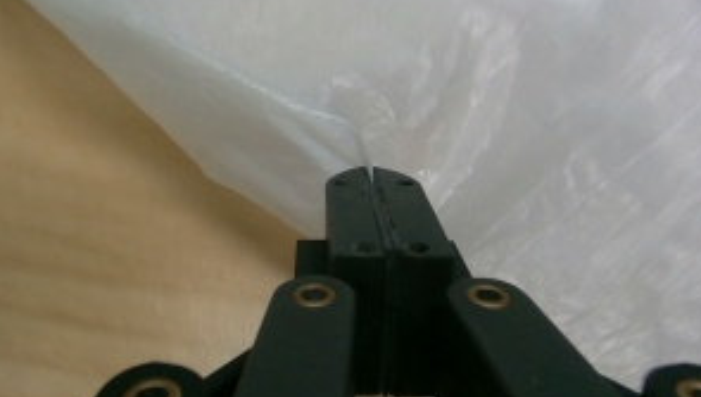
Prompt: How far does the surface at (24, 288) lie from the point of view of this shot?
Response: 123 mm

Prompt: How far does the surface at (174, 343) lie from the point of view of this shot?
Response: 116 mm

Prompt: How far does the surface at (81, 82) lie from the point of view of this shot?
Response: 166 mm

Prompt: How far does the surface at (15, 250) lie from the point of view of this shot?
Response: 128 mm

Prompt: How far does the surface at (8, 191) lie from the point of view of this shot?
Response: 139 mm

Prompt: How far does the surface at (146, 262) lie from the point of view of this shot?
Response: 127 mm

